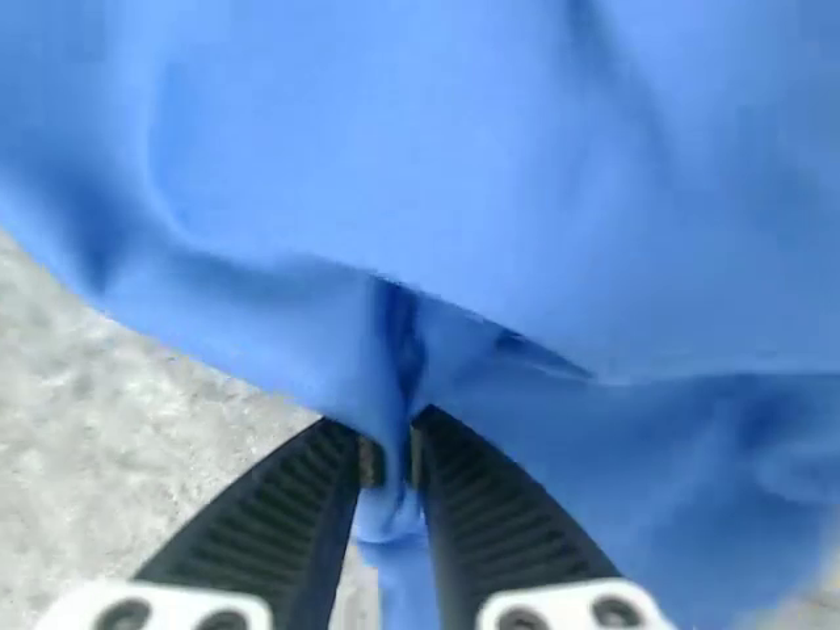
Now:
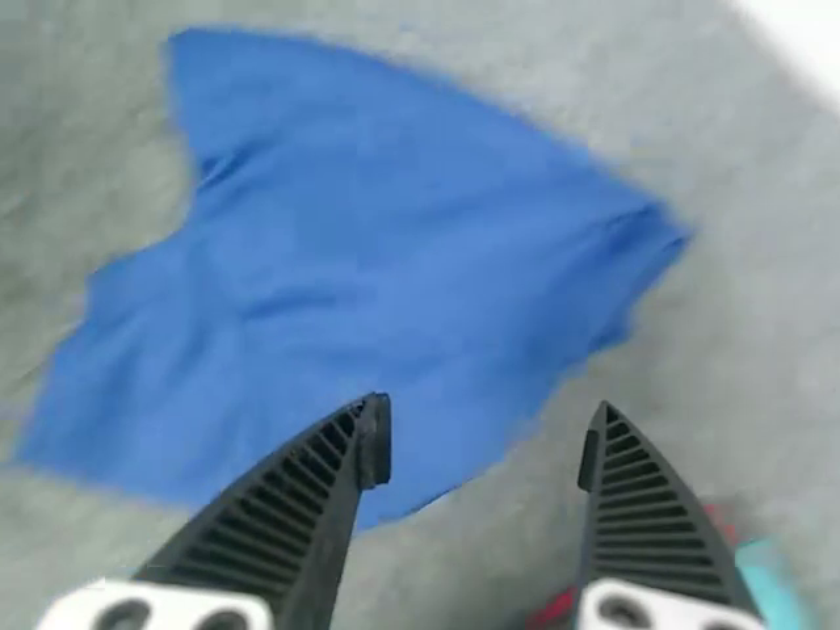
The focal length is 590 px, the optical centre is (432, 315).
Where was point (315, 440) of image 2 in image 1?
on the gripper
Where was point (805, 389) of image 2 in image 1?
out of view
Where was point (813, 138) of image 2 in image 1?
out of view
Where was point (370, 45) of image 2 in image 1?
out of view
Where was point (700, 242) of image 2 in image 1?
out of view
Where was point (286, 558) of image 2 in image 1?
on the gripper
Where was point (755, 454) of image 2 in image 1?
out of view
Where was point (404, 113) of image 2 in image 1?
out of view
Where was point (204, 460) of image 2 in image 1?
hidden
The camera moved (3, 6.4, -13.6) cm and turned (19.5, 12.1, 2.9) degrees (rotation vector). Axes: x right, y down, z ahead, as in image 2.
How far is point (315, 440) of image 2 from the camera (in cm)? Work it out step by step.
In image 1: it moves with the camera, so can't triangulate
Estimated depth ≈ 11.6 cm
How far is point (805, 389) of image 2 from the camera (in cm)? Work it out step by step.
In image 1: out of view, so can't triangulate
Estimated depth ≈ 33.1 cm
